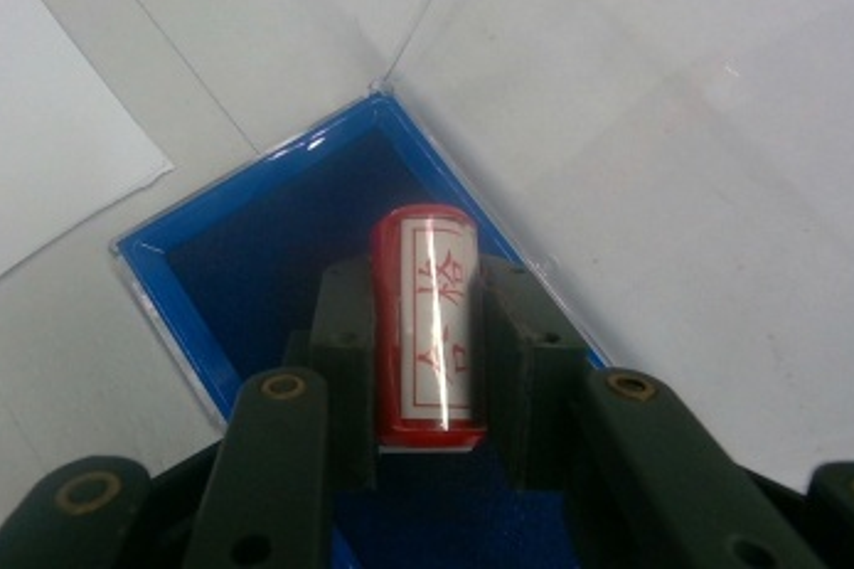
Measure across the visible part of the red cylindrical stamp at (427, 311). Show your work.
Physical size ≈ 4.2 cm
Opposite edges: (424, 205), (431, 446)
Size in the image = √((431 - 424)² + (446 - 205)²) = 241 px
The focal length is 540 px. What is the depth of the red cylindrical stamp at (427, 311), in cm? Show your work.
Depth = focal length · physical size / size in the image = 540 · 4.2 / 241 = 9.4 cm
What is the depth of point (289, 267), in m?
0.134
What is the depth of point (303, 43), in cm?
17.0
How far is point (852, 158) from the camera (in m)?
0.175
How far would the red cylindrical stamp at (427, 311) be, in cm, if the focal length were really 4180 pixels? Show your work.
Depth = focal length · physical size / size in the image = 4180 · 4.2 / 241 = 72.8 cm
